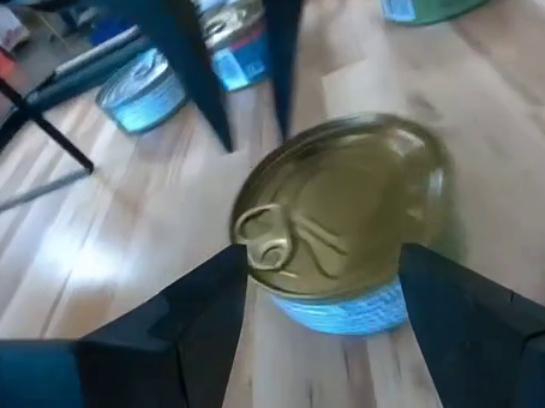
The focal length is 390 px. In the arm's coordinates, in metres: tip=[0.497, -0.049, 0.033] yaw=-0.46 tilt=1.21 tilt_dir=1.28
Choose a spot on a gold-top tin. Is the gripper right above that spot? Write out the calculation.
Gold-top tin: pixel (340, 204)
Going straight down, the gripper lands at: (346, 289)
Gap right in the picture ≈ 0.002 m
Gap up in the picture ≈ 0.034 m
Picture right, in the arm's axes = (cos(yaw), sin(yaw)) = (cos(-0.46), sin(-0.46)) = (0.896, -0.444)
Picture up, in the arm's axes = (-sin(yaw), cos(yaw)) = (0.444, 0.896)
Move = gap right × picture right + gap up × picture up = 0.002 × (0.896, -0.444) + 0.034 × (0.444, 0.896) = (0.017, 0.030) m
Goal = tip + move = (0.497, -0.049) + (0.017, 0.030) = (0.514, -0.019) m
Distance to move = √(0.017² + 0.030²) = 0.034 m
Lined up (within 0.02 m)? 0.034 ≥ 0.02, so no
